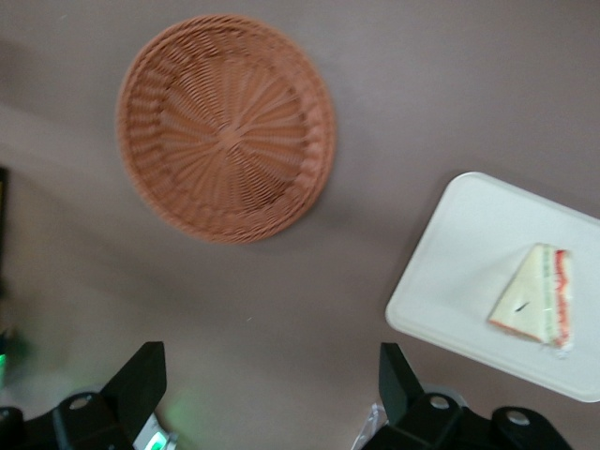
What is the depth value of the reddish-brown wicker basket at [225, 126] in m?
0.518
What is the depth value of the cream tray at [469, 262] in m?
0.536
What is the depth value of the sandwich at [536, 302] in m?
0.540
